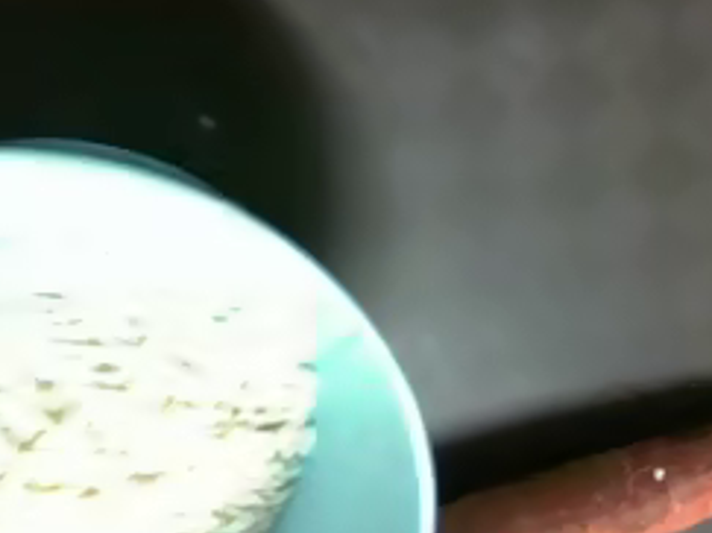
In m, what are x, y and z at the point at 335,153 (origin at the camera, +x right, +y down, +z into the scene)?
(-0.004, -0.020, 0.168)

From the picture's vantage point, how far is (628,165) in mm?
179

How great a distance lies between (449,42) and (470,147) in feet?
0.063

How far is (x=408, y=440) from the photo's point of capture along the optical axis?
0.139m

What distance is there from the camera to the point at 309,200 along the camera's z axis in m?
0.171

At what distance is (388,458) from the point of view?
15.0cm

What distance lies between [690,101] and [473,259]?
0.047 metres

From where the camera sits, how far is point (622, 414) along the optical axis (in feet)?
0.658

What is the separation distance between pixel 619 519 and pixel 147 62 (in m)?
0.120

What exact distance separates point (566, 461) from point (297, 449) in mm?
59

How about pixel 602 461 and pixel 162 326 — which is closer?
pixel 162 326

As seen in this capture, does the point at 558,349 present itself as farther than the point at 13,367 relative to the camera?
Yes

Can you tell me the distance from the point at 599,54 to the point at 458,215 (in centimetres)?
3.6

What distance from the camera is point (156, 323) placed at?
0.164 metres

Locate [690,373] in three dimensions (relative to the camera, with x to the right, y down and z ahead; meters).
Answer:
(0.065, 0.021, 0.199)

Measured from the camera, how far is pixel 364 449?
159 millimetres

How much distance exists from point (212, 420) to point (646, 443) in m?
0.086

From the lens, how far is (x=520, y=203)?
0.585 ft

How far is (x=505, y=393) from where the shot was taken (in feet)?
0.637

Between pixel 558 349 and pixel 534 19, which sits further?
pixel 558 349

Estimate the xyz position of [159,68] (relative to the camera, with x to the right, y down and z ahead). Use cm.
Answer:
(-3.3, -3.3, 15.7)
